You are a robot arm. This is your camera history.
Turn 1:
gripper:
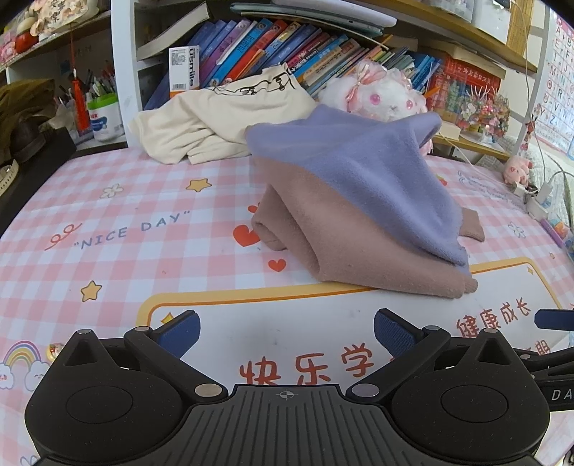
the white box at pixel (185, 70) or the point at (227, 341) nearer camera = point at (227, 341)
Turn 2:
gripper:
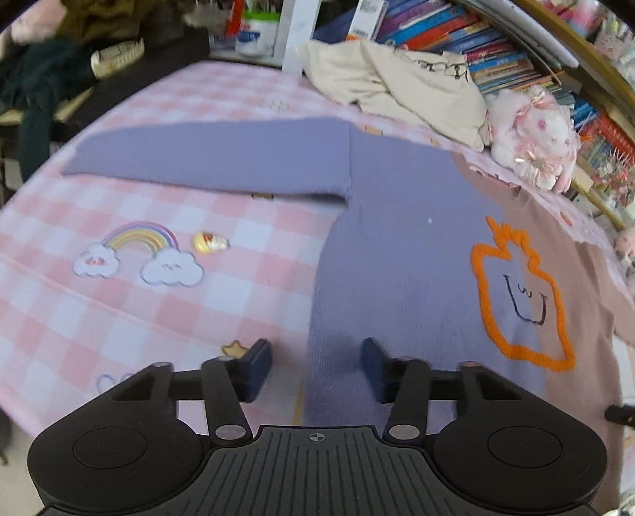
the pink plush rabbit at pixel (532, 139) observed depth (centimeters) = 36.3
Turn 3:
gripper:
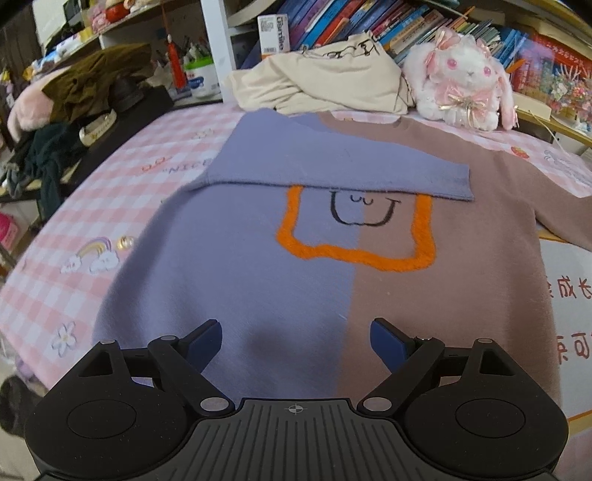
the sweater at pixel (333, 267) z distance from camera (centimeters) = 20.4
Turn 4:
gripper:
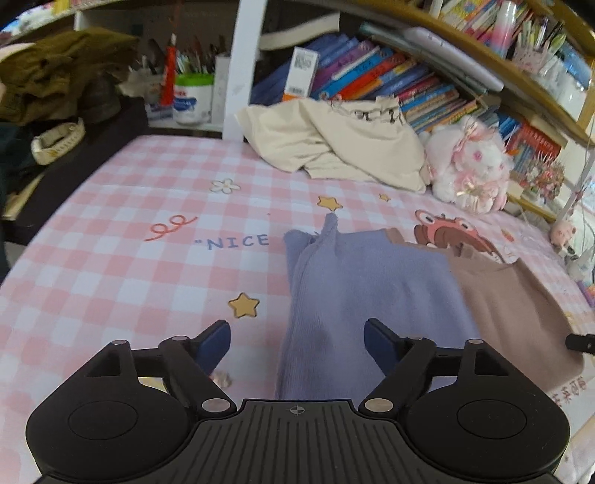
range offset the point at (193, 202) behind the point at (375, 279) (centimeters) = 5.0
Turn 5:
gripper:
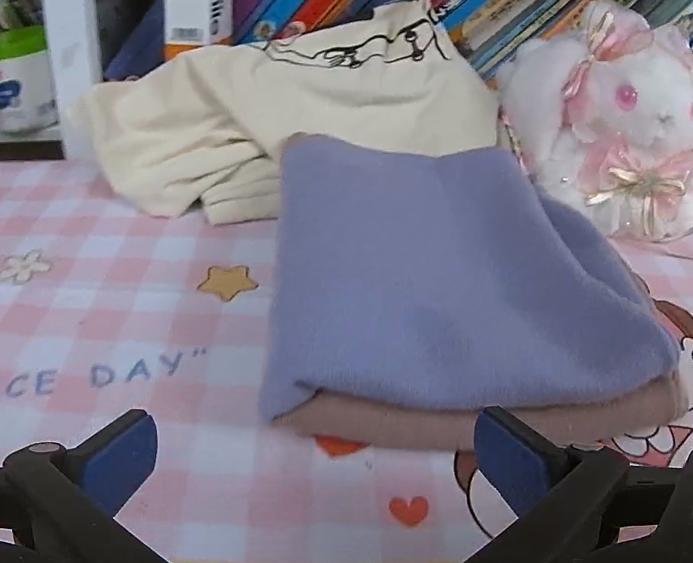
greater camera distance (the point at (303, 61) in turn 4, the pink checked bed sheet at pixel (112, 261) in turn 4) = point at (303, 61) in turn 4
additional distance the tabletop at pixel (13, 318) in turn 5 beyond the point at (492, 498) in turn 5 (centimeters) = 6.6
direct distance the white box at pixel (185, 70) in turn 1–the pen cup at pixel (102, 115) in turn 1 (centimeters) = 22.1
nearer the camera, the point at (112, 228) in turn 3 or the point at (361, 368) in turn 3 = point at (361, 368) in turn 3
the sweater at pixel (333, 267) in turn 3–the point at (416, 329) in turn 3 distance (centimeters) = 7.6
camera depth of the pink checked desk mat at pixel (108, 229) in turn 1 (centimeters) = 26.9
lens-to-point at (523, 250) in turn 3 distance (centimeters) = 19.3
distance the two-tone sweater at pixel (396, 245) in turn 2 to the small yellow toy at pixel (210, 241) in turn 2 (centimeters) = 14.0
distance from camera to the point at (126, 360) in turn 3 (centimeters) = 7.7
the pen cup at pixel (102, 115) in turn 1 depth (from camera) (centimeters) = 41.9
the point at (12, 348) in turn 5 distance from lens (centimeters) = 26.9
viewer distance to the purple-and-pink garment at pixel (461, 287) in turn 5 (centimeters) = 26.1
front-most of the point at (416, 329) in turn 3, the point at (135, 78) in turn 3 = point at (416, 329) in turn 3
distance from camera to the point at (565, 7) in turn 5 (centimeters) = 45.7
